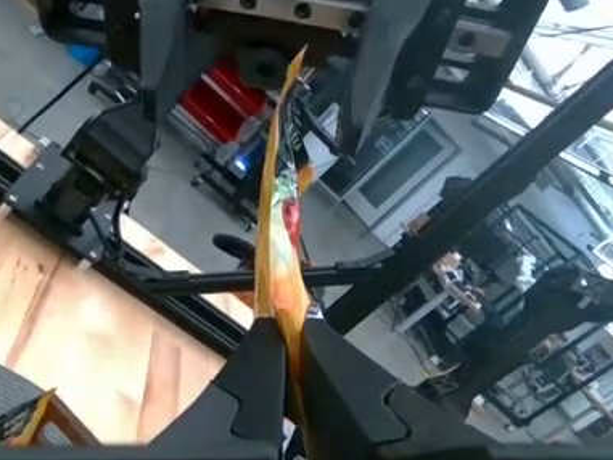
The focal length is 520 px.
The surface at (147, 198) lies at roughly 3.08 meters from the camera.
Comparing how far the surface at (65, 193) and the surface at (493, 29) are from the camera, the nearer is the surface at (493, 29).
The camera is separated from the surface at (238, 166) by 4.13 meters.
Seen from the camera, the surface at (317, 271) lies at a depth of 0.68 meters.
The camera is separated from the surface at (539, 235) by 5.25 meters.
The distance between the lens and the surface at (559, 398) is 5.07 meters.
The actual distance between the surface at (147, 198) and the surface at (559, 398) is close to 4.24 meters.
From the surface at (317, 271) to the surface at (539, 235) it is 5.07 meters.
